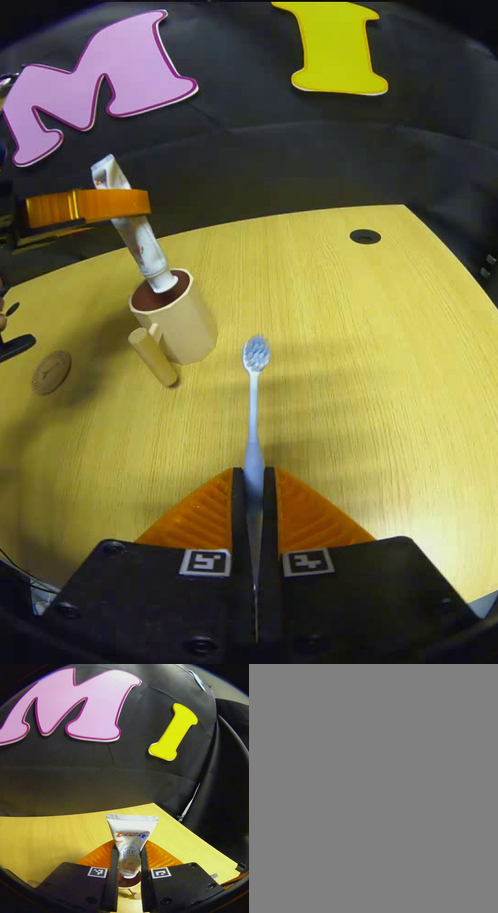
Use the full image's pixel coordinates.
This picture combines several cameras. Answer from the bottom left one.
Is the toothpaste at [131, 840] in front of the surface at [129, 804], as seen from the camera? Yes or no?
yes
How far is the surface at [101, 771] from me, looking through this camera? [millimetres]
339
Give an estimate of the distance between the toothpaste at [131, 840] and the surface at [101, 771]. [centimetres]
27.7
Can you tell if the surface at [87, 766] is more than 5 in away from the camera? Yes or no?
yes
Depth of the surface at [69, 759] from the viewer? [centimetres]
26.4
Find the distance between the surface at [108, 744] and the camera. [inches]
11.6
